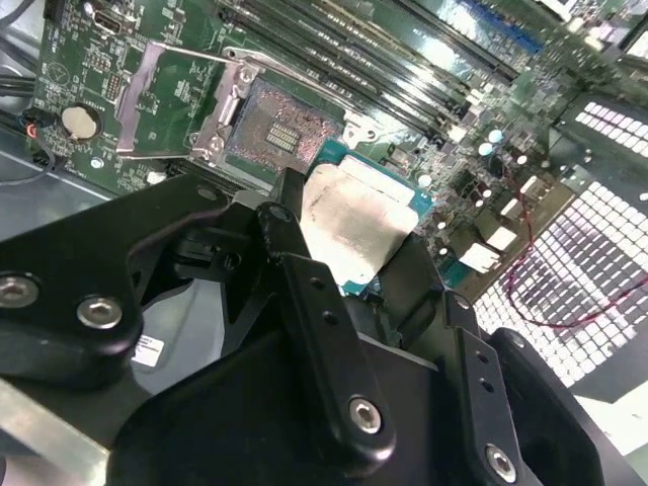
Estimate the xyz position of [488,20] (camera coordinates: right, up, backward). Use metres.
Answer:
(0.090, 0.119, -0.216)

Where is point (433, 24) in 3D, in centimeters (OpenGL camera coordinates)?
(6.1, 11.8, -21.7)

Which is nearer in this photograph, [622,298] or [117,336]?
[117,336]

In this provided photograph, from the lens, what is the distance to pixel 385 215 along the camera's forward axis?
0.148 m

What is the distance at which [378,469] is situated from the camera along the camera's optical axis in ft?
0.209

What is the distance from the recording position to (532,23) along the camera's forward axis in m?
0.178

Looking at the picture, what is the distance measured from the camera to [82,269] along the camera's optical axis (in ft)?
0.222

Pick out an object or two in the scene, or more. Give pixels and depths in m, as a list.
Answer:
- bare socket (278, 133): 0.249 m
- cpu (356, 222): 0.150 m

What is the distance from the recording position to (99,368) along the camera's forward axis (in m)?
0.059

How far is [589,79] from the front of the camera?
0.216m

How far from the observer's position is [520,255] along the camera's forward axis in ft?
0.840

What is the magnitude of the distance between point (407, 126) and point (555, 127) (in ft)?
0.304

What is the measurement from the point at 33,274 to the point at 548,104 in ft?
0.890

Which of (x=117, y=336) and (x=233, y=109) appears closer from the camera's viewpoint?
(x=117, y=336)

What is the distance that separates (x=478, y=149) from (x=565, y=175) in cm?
5.3

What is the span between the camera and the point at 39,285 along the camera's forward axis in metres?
0.061

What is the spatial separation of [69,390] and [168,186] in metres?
0.055

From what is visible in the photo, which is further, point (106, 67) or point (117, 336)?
point (106, 67)
